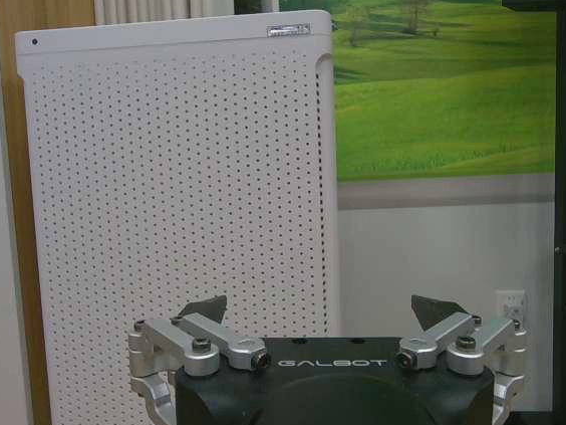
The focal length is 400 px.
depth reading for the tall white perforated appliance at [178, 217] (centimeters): 70.1
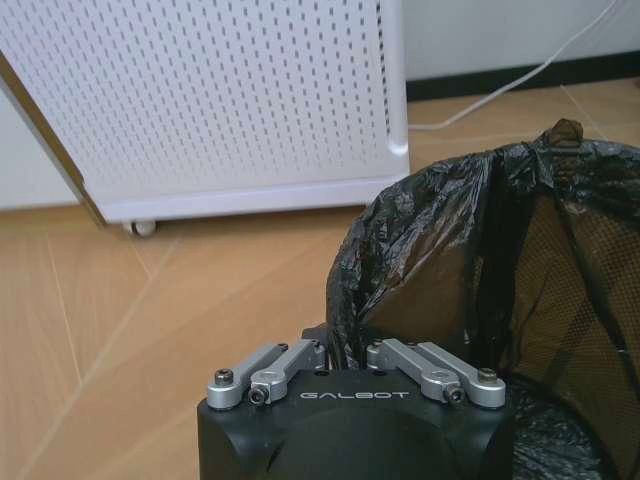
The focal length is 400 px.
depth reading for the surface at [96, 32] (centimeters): 53.2
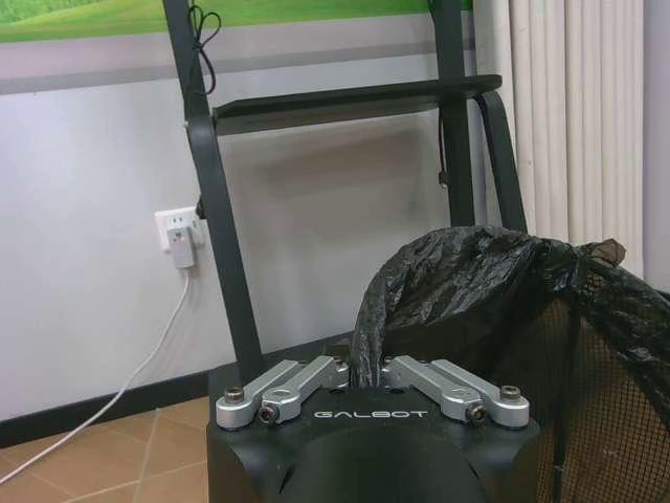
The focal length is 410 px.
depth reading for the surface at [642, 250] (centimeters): 104.6
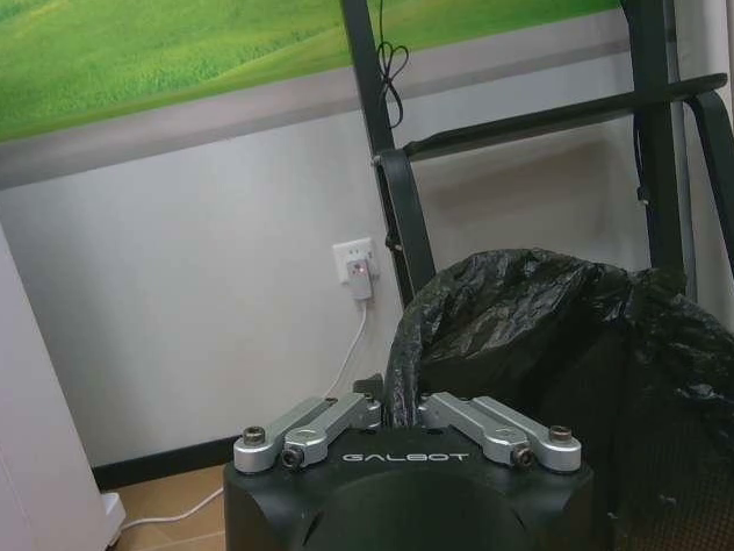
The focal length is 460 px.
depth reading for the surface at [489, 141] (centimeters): 73.7
